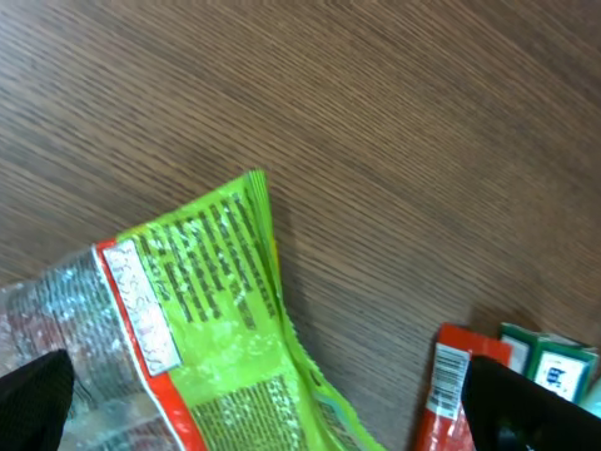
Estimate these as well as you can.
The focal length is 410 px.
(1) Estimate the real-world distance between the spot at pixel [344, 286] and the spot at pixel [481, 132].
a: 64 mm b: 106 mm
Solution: b
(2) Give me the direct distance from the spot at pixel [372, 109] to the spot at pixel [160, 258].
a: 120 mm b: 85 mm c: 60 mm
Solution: a
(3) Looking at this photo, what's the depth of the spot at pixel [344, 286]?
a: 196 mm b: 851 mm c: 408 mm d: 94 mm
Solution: a
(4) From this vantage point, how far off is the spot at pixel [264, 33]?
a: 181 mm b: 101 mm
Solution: a
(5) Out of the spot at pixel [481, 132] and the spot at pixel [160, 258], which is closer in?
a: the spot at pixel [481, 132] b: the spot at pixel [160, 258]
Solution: b
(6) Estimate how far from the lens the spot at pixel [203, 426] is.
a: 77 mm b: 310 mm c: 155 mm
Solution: c
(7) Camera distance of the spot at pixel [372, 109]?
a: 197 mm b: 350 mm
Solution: a
